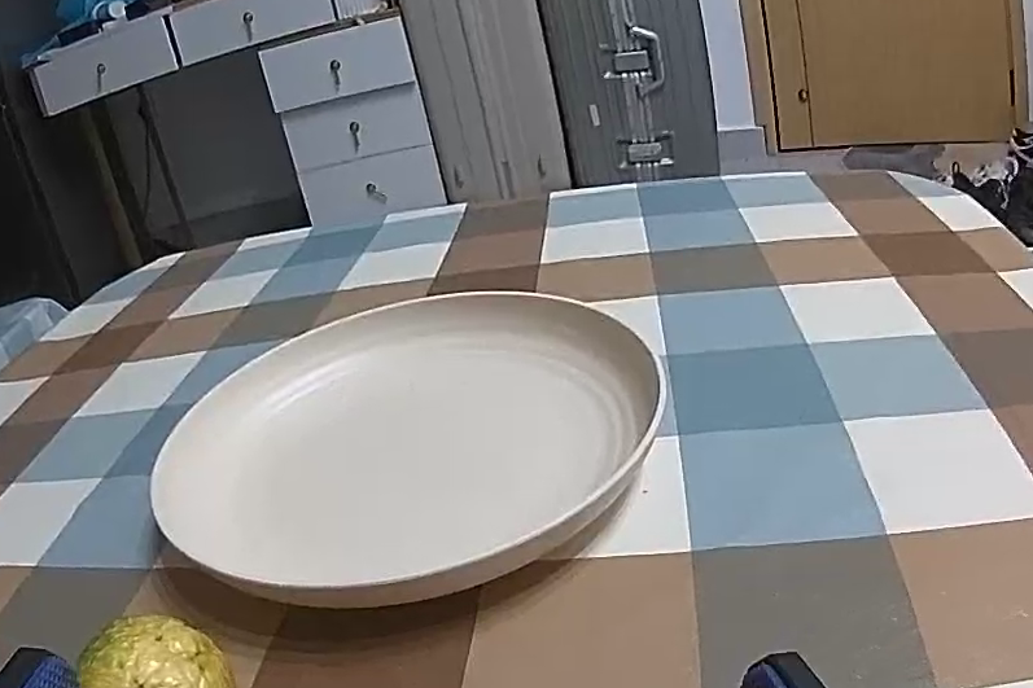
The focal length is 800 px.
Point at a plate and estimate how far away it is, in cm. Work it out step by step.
Position in the image: (411, 448)
Edges: (156, 515), (664, 388)
Size in the image = sqrt((664 - 156)**2 + (515 - 388)**2) = 524 px
Real size ~ 19.6 cm
Distance from the camera = focal length * real size / size in the image = 800 * 19.6 / 524 = 29.9 cm
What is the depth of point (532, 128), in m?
1.88
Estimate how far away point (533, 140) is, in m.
1.89
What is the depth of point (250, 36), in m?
1.91
